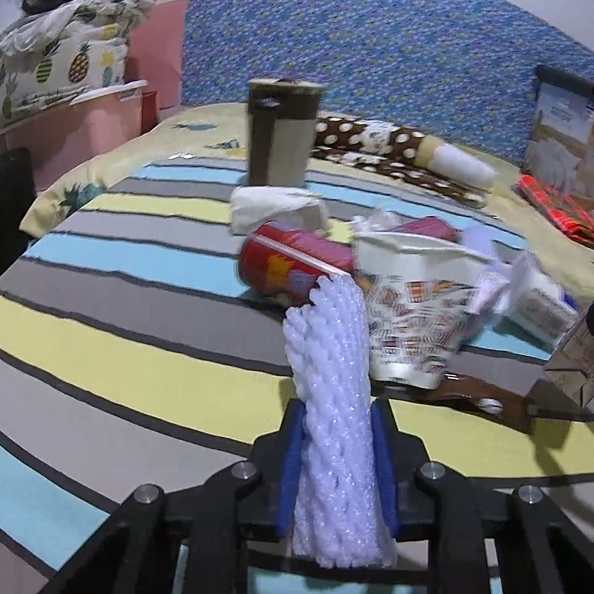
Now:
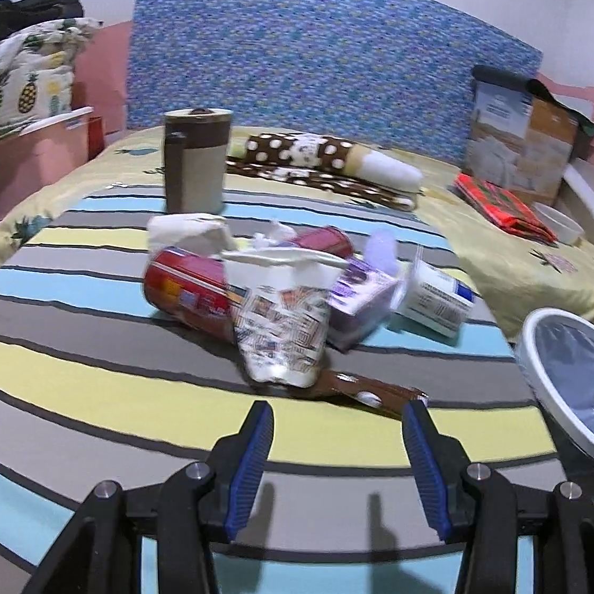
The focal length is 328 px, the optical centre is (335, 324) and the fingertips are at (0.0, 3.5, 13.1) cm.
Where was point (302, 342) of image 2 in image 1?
[436, 341]
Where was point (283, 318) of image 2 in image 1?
[409, 312]
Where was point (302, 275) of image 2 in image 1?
[440, 267]
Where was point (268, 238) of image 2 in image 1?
[370, 222]
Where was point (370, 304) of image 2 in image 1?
[487, 305]
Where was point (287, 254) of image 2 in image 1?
[417, 241]
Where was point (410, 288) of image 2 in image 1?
[522, 291]
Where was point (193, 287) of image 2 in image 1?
[306, 268]
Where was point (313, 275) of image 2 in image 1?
[457, 269]
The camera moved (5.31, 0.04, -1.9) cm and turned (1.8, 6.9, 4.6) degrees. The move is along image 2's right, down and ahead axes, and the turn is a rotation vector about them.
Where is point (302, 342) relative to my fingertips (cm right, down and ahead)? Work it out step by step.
In image 1: (436, 341)
Lens distortion: small
With the camera's turn undone = (436, 341) rotated by (-1.8, -6.9, -4.6) degrees = (396, 344)
Parallax in x = 396 - 302 = 94 px
Pixels from centre = 396 - 335 = 61 px
Depth = (focal length * move right - pixels from centre * move ahead) / parallax = (328 * 5.31 - 61 * (-1.9)) / 94 = (1741.68 - (-115.9)) / 94 = 1857.58 / 94 = 19.8 cm
Right of the camera = (x - centre x) * depth / focal length = (302 - 335) * 19.8 / 328 = -2.0 cm
Down from the camera = (y - centre y) * depth / focal length = (342 - 324) * 19.8 / 328 = 1.1 cm
Offset = (right, down, depth) - fingertips = (-2.0, 1.1, 19.8) - (0.0, 3.5, 13.1) = (-2.0, -2.4, 6.7) cm
Would closing now pinch that exact spot? no
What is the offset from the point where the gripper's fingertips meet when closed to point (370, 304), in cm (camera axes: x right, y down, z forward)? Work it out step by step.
In image 1: (487, 305)
Lens distortion: too large to triangulate
Estimated depth ≈ 24.3 cm
Right of the camera = (x - centre x) * depth / focal length = (370 - 335) * 24.3 / 328 = 2.6 cm
Down from the camera = (y - centre y) * depth / focal length = (304 - 324) * 24.3 / 328 = -1.5 cm
Offset = (right, down, depth) - fingertips = (2.6, -1.5, 24.3) - (0.0, 3.5, 13.1) = (2.6, -5.0, 11.2) cm
Would closing now pinch that exact spot? no
